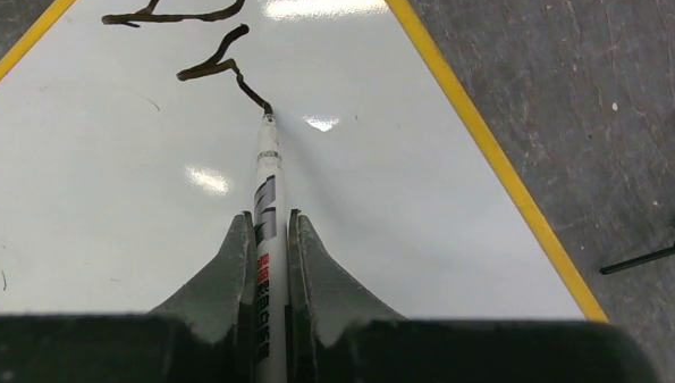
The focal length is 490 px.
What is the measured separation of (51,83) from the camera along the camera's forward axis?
7.89 inches

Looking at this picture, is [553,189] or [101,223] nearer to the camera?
[101,223]

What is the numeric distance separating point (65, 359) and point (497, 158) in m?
0.161

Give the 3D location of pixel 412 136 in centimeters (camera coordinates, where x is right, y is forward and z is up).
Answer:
(2.6, 17.7, 1.9)

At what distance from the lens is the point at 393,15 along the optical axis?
164mm

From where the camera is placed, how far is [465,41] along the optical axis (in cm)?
42.0

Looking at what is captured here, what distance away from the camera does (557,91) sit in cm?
45.4

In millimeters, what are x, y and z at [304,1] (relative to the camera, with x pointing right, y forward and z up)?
(-12, 168, 66)

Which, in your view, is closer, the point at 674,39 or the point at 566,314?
the point at 566,314

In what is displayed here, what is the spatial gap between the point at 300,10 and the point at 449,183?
0.265 ft

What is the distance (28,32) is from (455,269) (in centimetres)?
20.1

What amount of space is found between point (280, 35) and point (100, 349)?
0.515 ft

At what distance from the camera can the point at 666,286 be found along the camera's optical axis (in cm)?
48.9

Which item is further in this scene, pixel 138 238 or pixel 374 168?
pixel 138 238

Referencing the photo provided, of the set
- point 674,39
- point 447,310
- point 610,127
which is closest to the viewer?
point 447,310

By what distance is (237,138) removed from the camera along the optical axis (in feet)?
0.626

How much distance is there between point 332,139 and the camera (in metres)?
0.183

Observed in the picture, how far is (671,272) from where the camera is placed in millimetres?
492

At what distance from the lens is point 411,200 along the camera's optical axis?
7.26 inches

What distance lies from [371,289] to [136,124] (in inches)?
4.67

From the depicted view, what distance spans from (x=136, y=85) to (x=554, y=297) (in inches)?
7.06

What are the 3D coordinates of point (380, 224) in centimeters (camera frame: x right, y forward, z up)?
(1.6, 19.0, -1.2)

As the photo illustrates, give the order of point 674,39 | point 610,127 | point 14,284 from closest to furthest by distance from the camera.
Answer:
1. point 14,284
2. point 610,127
3. point 674,39
